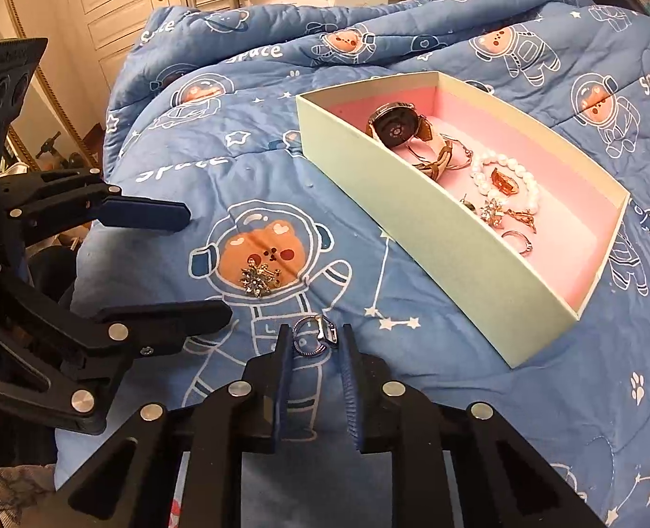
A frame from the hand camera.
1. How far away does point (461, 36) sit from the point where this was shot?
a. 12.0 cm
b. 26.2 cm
b
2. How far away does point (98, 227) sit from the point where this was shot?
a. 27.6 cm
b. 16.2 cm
b
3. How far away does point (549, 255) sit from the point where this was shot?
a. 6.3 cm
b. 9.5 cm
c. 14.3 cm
c
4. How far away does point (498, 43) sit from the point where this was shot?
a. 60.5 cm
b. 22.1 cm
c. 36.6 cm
b
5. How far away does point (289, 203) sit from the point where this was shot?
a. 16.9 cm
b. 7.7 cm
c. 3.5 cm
a
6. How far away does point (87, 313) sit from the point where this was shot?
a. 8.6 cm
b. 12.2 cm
b
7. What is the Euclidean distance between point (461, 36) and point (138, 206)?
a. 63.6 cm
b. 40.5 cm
b
